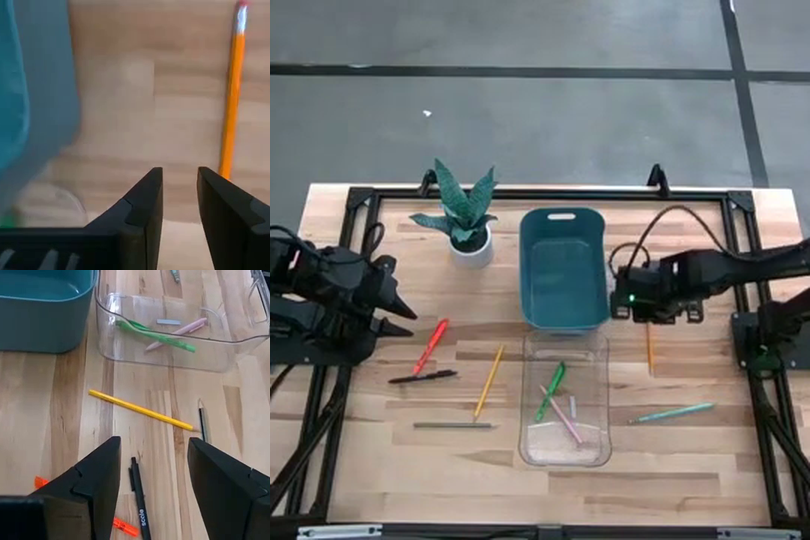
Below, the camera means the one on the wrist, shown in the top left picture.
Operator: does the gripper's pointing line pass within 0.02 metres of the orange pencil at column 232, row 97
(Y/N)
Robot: N
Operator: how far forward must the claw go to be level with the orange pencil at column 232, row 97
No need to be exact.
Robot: Approx. 0.07 metres
